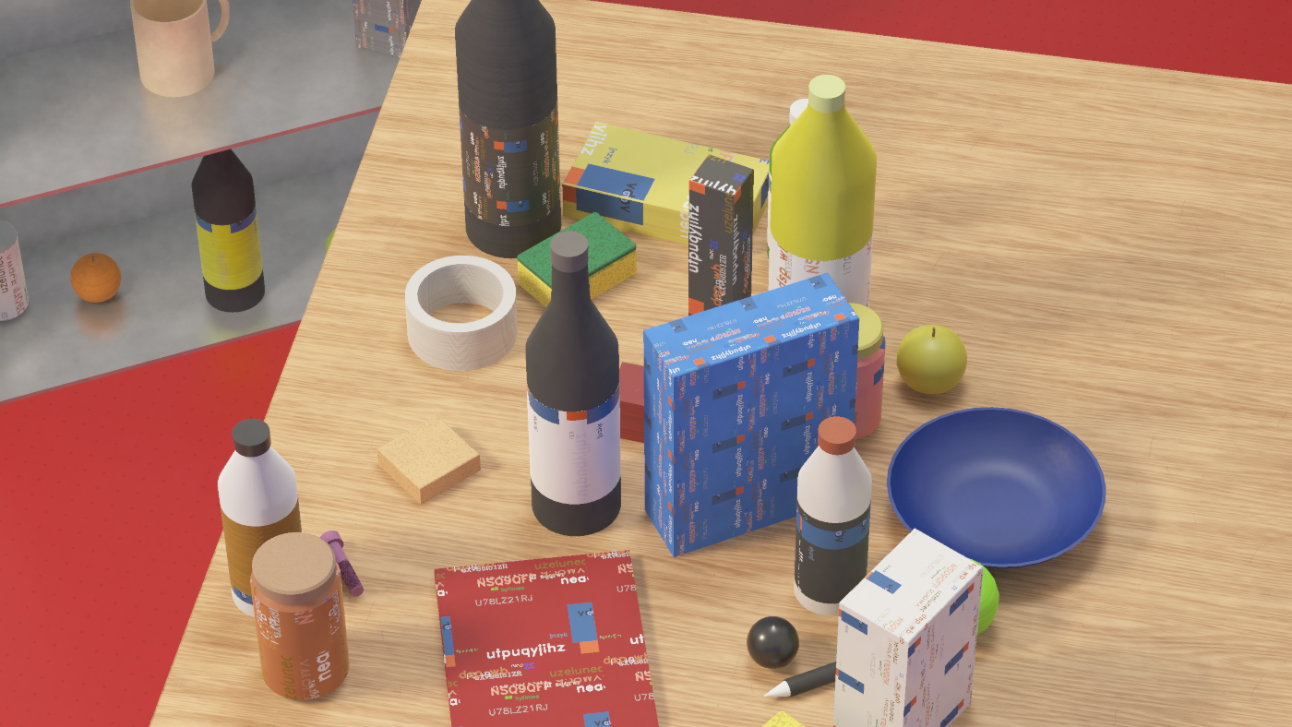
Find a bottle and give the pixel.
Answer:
(573, 402)

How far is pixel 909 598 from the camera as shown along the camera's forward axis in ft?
9.036

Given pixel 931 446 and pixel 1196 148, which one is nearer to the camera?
pixel 931 446

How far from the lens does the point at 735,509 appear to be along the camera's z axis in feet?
9.837

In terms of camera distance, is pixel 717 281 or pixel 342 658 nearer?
pixel 342 658

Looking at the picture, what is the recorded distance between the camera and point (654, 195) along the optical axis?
3.265 metres

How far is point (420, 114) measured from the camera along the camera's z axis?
11.180ft

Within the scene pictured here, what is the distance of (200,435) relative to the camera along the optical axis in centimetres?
440.8

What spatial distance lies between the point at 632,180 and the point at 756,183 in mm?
113

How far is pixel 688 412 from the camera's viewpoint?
2891 millimetres

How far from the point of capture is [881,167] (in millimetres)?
3351

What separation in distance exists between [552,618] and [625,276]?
0.414 metres

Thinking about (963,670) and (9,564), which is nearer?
(963,670)

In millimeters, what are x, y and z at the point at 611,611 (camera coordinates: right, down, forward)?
(-28, 203, 2953)

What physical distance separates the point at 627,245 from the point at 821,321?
1.212 ft

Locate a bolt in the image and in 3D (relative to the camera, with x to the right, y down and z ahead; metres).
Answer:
(343, 563), at (-0.251, 0.166, 2.984)

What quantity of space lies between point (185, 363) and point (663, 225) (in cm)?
136.8

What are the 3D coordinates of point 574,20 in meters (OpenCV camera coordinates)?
(-0.070, -0.334, 3.505)

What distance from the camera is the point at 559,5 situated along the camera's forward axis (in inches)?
138.65
